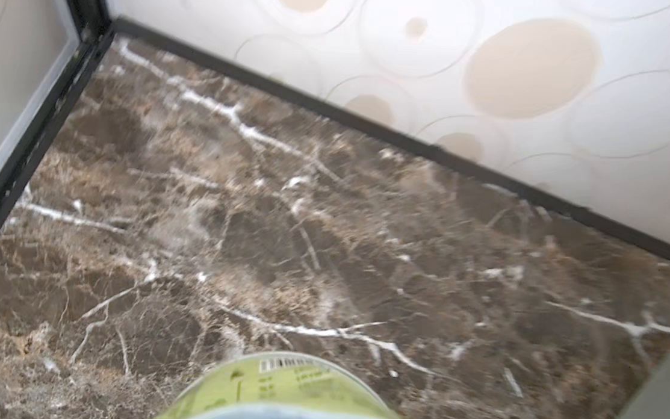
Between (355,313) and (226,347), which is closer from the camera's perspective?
(226,347)

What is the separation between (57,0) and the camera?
0.398m

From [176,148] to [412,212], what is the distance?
245mm

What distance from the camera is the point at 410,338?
0.379m

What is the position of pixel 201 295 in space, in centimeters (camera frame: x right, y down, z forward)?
(-11.7, 7.1, 33.5)

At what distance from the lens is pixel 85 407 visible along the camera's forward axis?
10.75 inches

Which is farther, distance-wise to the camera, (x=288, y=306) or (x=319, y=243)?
(x=319, y=243)

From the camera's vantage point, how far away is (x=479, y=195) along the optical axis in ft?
1.540

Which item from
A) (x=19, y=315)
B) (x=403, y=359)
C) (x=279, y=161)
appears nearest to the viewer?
(x=19, y=315)

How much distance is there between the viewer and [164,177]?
367 millimetres

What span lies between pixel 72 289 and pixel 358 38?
33.9cm

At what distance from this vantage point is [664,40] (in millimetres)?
373

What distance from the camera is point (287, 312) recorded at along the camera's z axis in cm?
35.3

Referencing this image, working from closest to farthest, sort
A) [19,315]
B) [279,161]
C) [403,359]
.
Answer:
[19,315] → [403,359] → [279,161]

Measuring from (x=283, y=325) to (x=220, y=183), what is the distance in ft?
0.462

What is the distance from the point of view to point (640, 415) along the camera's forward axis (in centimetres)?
40.5

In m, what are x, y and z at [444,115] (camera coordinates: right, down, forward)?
(0.114, -0.092, 0.472)

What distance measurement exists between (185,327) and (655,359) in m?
0.473

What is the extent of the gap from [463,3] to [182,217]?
0.971 feet

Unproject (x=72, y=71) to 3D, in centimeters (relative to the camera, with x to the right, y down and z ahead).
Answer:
(-29.2, -14.2, 42.7)

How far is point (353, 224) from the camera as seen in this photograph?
0.408 m

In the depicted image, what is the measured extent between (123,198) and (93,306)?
3.74 inches

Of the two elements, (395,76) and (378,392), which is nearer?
(378,392)
